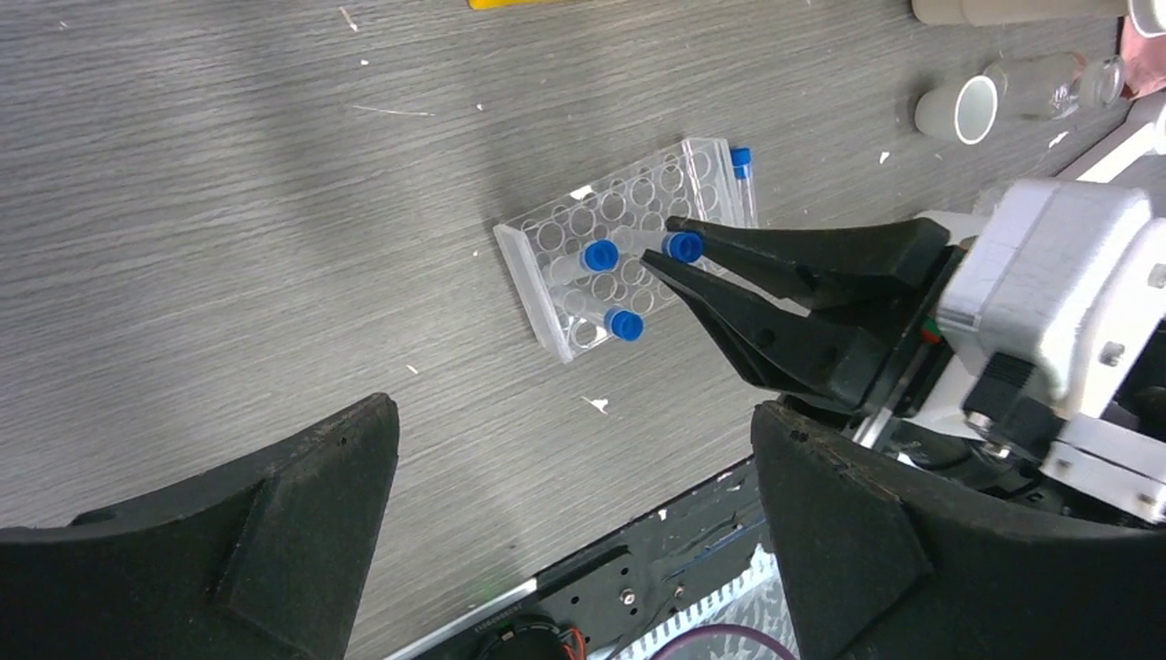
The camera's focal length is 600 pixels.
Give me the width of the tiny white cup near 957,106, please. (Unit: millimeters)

38

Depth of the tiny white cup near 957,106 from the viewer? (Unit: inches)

15.8

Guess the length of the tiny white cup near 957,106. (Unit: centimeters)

5.4

